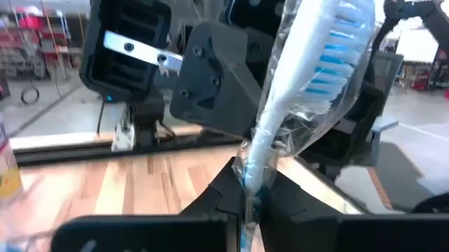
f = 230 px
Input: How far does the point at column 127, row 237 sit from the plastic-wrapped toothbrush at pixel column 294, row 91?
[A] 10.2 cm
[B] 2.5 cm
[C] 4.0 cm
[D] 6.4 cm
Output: D
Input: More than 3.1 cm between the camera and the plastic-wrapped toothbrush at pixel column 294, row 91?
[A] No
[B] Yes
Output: B
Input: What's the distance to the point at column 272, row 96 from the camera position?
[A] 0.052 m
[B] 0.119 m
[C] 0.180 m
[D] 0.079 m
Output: D
